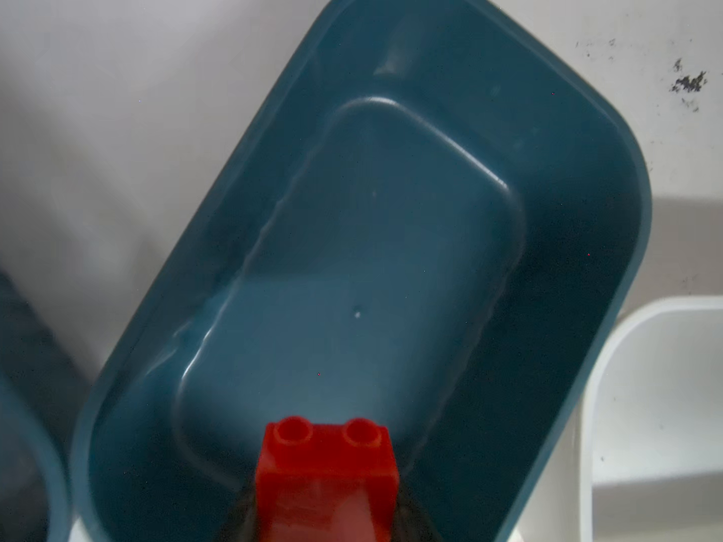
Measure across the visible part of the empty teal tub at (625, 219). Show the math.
Real size ~ 16.3 cm
Edge pixels: (190, 223), (559, 434)
Size in pixels = sqrt((559 - 190)**2 + (434 - 223)**2) = 425 px
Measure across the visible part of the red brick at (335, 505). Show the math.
Real size ~ 3.1 cm
Edge pixels: (256, 504), (394, 507)
Size in pixels = sqrt((394 - 256)**2 + (507 - 504)**2) = 138 px
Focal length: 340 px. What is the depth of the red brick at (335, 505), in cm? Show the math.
Depth = focal length * real size / size in pixels = 340 * 3.1 / 138 = 7.6 cm
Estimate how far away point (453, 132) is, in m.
0.19
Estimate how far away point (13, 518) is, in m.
0.16
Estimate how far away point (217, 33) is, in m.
0.18
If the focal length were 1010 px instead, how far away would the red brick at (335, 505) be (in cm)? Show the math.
Depth = focal length * real size / size in pixels = 1010 * 3.1 / 138 = 22.7 cm
